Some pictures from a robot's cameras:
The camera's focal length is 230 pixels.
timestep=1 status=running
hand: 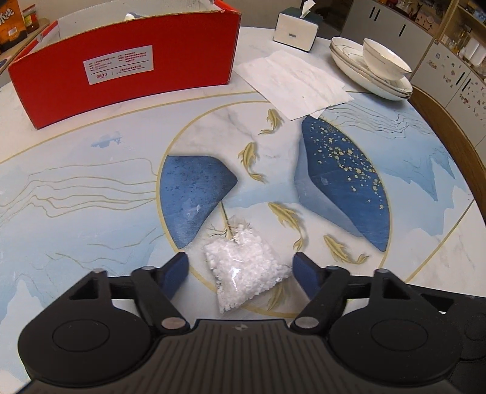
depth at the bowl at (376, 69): 32.0 cm
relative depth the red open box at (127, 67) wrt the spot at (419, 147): -10.1 cm
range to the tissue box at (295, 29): 35.8 cm
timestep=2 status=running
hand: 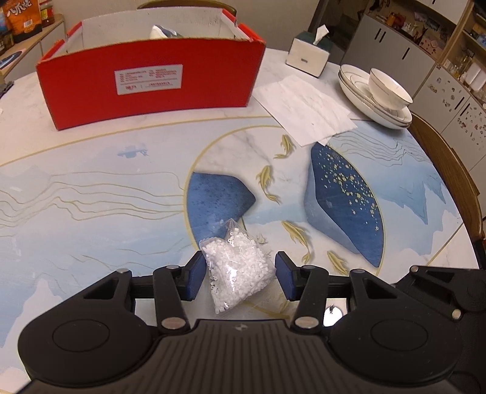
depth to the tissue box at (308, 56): 41.0 cm
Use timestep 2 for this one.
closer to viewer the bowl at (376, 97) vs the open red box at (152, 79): the open red box
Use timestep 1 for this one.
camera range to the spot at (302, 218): 19.7 cm
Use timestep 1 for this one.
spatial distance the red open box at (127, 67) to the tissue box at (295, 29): 35.5 cm
